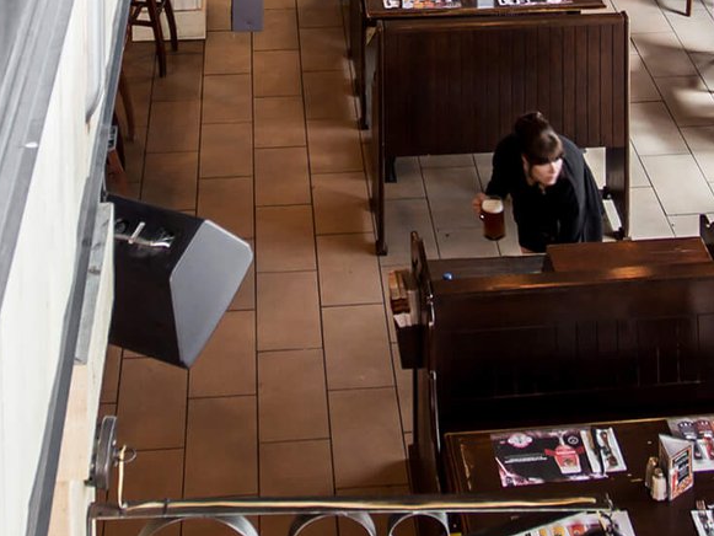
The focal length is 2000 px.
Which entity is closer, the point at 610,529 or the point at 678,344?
the point at 610,529

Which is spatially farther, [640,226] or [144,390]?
[640,226]

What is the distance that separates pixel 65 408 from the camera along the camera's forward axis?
13.0ft

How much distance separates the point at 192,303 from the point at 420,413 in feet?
5.50

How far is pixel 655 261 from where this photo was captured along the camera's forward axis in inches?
309

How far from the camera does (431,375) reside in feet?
24.2

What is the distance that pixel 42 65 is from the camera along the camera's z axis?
2702mm

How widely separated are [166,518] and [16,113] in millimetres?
1473

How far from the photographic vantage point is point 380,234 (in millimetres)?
10152

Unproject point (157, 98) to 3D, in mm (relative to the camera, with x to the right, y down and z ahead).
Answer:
(-1214, -1033, 12284)

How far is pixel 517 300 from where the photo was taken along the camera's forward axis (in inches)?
296

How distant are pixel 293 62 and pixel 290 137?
4.51ft

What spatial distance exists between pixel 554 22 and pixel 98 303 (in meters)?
5.18

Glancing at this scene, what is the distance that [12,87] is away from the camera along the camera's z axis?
2.30m

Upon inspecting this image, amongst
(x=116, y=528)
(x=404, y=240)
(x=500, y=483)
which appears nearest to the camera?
(x=500, y=483)

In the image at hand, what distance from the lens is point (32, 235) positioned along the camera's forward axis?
333cm

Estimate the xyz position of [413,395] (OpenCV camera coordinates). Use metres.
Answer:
(0.23, 0.51, 8.08)

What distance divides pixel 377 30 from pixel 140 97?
2.48 metres

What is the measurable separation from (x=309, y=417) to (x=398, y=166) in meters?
3.06

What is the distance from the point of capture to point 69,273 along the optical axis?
4459 mm

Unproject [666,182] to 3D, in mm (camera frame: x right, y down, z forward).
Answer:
(1693, -467, 10877)

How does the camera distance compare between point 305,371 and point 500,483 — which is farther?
point 305,371

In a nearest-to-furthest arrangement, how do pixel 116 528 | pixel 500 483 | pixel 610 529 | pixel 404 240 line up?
pixel 610 529 < pixel 500 483 < pixel 116 528 < pixel 404 240
